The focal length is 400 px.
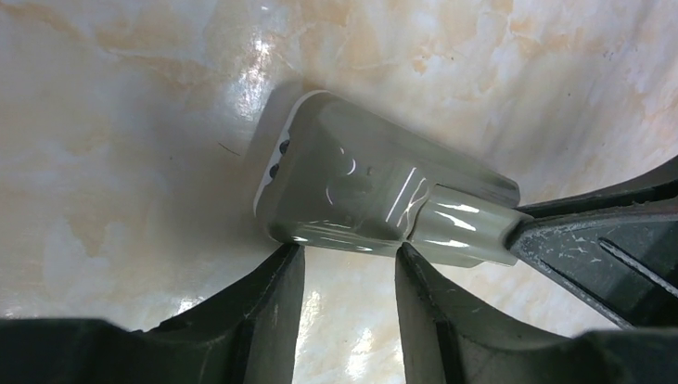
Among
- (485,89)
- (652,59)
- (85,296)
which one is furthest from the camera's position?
(652,59)

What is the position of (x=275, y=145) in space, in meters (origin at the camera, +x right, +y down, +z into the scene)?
(-0.020, -0.015, 0.128)

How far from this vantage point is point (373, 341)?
8.36 inches

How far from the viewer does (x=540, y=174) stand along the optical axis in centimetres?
23.3

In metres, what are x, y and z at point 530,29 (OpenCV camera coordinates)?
(0.083, -0.070, 0.171)

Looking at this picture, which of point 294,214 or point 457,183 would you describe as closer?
point 294,214

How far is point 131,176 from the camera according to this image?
108 millimetres

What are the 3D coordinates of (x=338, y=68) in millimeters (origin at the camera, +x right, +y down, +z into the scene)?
(0, -39, 128)

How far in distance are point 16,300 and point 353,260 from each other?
0.375 ft

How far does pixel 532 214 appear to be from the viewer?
171 millimetres

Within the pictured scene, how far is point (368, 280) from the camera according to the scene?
0.612 feet

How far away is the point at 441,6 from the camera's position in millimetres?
140

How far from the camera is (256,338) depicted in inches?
2.92

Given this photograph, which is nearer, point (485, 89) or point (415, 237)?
point (415, 237)

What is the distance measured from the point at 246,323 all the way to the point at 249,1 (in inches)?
3.16

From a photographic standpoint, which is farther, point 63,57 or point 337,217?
point 337,217

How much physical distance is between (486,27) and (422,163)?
0.210 feet

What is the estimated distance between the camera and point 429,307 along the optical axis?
8.5cm

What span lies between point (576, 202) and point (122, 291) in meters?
0.178

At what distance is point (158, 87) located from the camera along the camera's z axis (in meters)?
0.102

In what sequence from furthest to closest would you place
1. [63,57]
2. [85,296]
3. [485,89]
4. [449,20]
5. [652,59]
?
[652,59] → [485,89] → [449,20] → [85,296] → [63,57]

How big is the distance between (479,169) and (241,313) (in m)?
0.121

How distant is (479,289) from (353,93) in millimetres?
177
